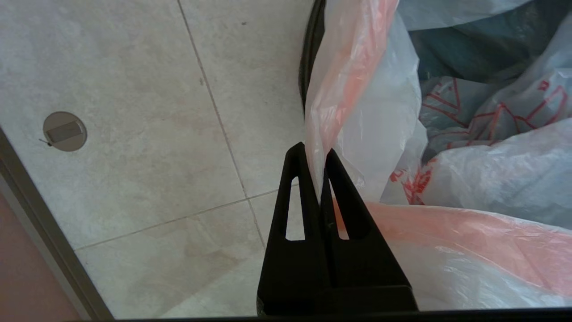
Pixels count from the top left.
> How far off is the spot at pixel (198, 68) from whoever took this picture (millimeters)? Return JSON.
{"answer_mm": 431}
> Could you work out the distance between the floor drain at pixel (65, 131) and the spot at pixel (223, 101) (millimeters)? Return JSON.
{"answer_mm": 244}
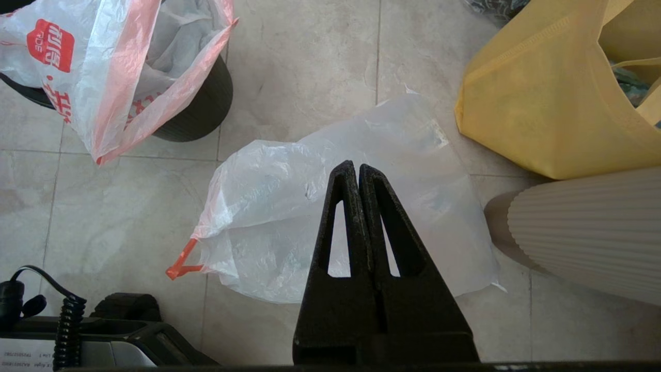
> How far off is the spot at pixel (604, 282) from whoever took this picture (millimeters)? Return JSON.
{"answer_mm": 432}
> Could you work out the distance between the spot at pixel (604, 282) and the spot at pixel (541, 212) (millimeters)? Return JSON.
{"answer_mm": 121}
